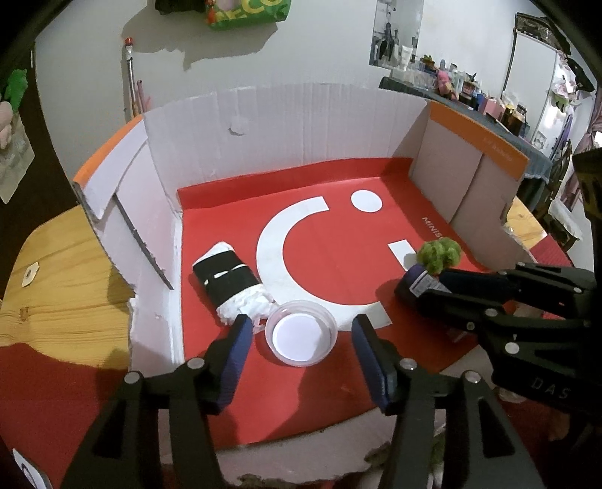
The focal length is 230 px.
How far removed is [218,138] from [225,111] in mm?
24

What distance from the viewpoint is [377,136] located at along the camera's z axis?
0.200 m

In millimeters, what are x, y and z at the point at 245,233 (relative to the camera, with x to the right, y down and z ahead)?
(-45, -22, 185)

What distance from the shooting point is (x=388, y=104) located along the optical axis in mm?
173

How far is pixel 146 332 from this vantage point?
0.319ft

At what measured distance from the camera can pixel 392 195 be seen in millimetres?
223

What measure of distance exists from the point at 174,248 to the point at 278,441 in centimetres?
16.0

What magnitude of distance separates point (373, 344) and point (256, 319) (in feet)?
0.231

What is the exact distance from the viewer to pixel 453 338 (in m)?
0.123

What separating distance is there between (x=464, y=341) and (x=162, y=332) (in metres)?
0.201

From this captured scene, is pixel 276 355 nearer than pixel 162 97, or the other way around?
pixel 276 355

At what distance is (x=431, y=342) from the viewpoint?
129 mm

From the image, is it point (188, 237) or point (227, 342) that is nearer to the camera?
point (227, 342)

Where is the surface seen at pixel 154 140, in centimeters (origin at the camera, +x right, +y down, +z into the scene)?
(-11.7, -9.6, 13.8)

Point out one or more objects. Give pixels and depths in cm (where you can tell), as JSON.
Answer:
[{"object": "cardboard box", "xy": [286, 124], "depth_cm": 17.3}, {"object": "black band", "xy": [227, 282]}, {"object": "small clear plastic cup", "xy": [301, 333]}]

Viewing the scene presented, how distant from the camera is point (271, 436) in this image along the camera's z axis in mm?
95

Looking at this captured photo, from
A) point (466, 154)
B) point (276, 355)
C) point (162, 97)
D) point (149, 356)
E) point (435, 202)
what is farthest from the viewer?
point (162, 97)

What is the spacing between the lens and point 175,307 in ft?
0.464
